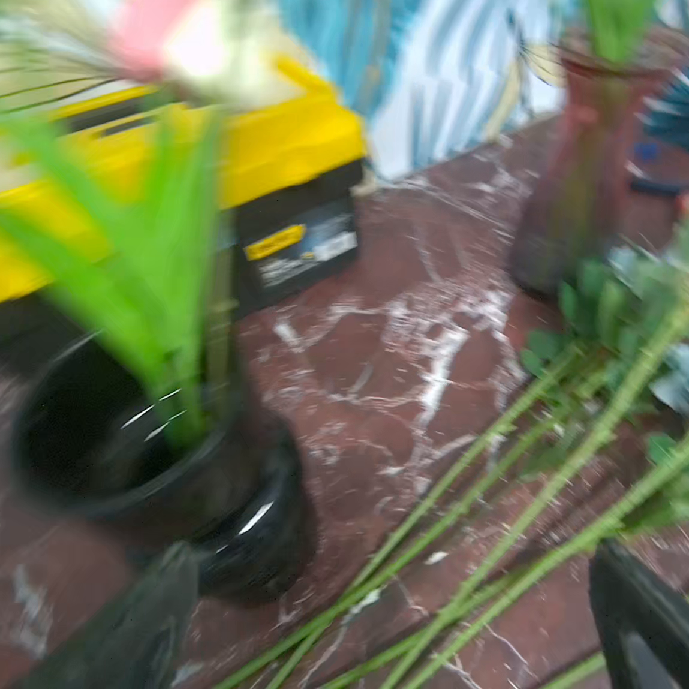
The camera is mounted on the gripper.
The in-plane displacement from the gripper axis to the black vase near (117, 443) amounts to 13.6 centimeters to the left and 4.9 centimeters down.
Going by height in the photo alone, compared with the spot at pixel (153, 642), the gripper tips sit higher.
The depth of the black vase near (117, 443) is 19.9 centimeters.
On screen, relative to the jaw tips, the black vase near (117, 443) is higher.
